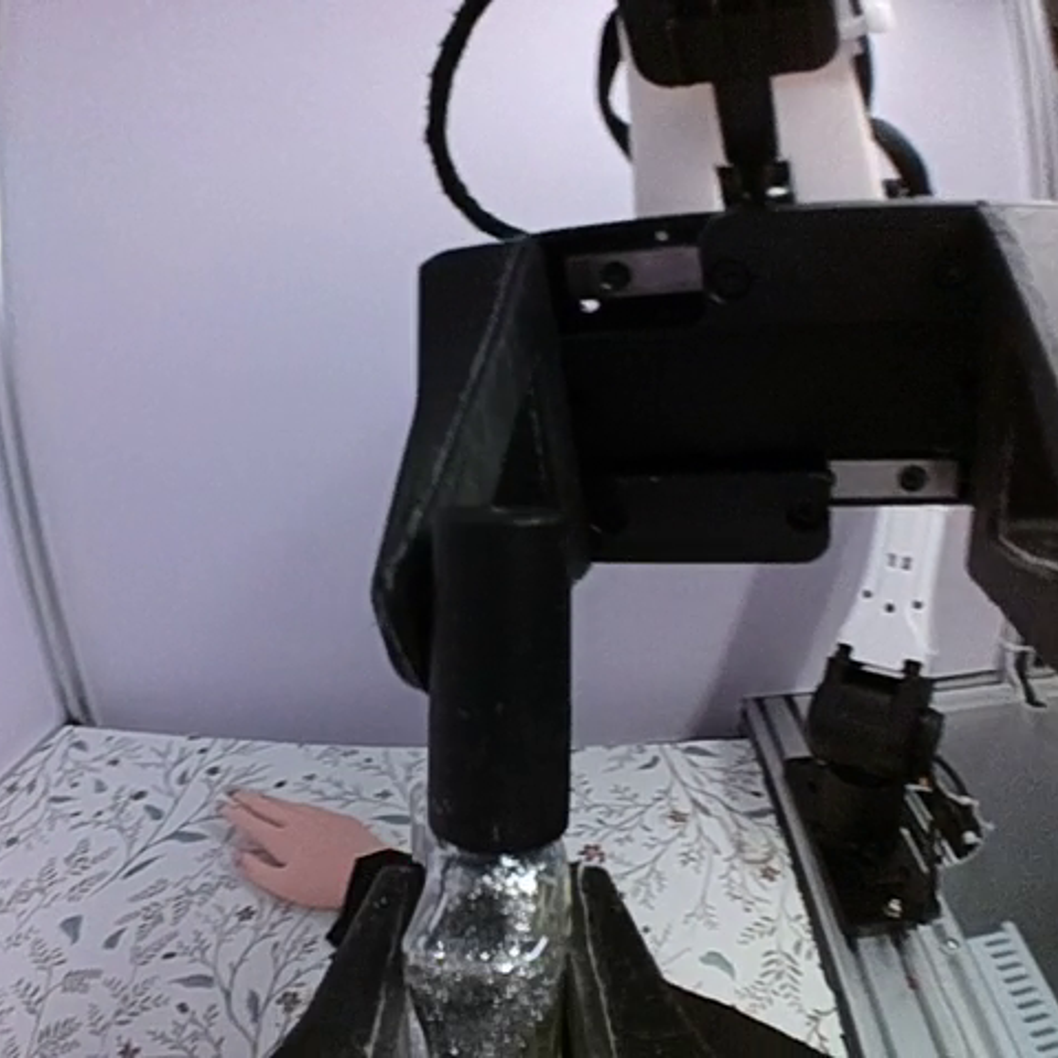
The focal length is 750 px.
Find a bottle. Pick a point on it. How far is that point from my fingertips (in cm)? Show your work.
Where the fingertips would meet: pixel (490, 899), depth ≈ 9.4 cm
Bottle: pixel (488, 935), depth ≈ 6.7 cm
Ahead = object depth − fingertip depth = 6.7 − 9.4 = -2.7 cm
Right of the fingertips ≈ 0.0 cm
Down from the fingertips ≈ -1.0 cm
Distance = √(ahead² + right² + down²) = √((-2.7)² + 0.0² + (-1.0)²) = 2.9 cm
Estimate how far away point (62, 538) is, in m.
0.717
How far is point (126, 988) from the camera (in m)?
0.379
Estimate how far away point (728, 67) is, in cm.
10.1
